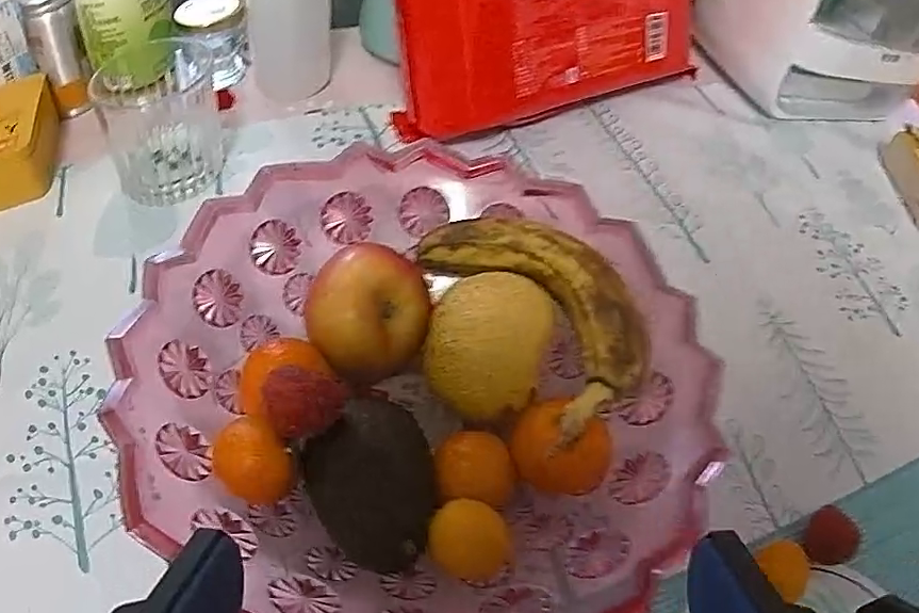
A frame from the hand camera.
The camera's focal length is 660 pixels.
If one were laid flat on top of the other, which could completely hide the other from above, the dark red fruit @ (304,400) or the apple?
The apple
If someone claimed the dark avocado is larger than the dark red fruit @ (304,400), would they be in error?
No
